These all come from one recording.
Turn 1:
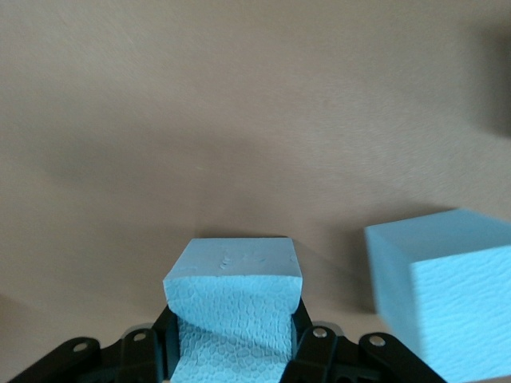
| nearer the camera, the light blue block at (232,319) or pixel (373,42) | the light blue block at (232,319) |
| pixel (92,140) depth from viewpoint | 181mm |
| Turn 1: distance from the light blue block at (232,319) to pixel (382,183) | 117mm |
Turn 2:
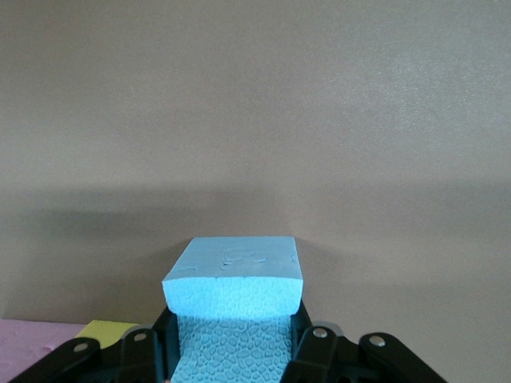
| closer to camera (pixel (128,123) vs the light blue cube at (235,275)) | the light blue cube at (235,275) |
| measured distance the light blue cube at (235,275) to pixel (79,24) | 166mm |
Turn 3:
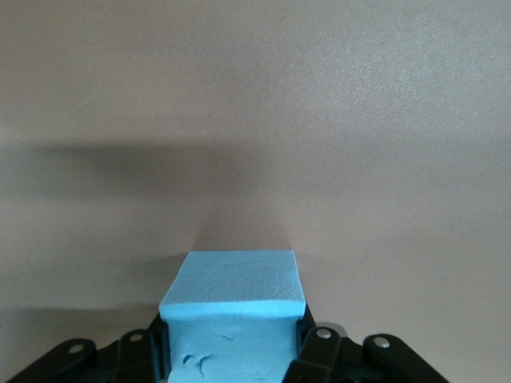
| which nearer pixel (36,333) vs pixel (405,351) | pixel (405,351) |
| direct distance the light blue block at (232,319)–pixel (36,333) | 149mm |
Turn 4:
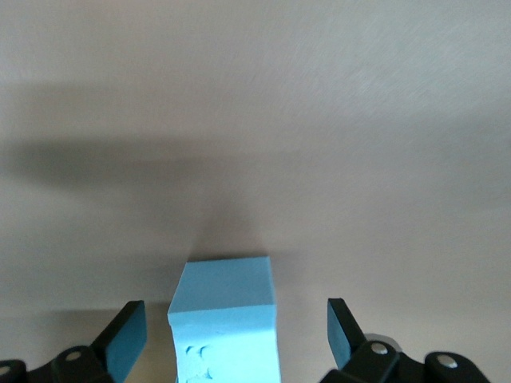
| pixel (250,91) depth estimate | 191mm |
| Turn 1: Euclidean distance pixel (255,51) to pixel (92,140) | 108mm |
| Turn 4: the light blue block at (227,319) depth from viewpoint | 160mm |
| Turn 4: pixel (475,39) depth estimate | 188mm |
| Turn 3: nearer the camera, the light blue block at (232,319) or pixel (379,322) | the light blue block at (232,319) |
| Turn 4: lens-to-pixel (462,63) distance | 191mm |
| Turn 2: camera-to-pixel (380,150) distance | 173mm |
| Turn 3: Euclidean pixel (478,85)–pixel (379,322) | 143mm |
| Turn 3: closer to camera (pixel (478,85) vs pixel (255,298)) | pixel (255,298) |
